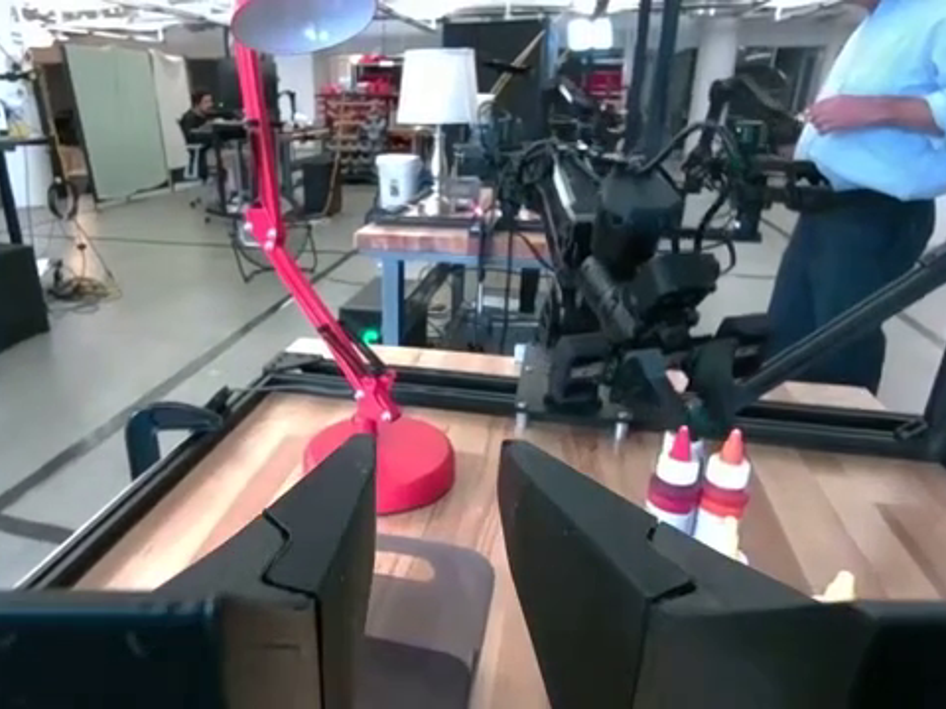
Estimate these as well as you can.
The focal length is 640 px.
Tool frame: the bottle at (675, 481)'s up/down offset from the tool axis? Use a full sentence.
For the arm to point straight at the bottle at (675, 481), its up/down shift in the gripper's own frame is 7.3 in down.

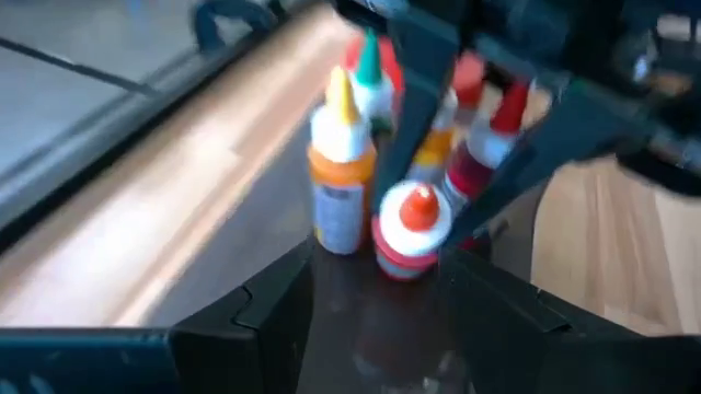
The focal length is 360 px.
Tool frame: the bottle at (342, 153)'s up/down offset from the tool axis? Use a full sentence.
For the arm to point straight at the bottle at (342, 153), its up/down shift in the gripper's own frame is 0.7 in up.

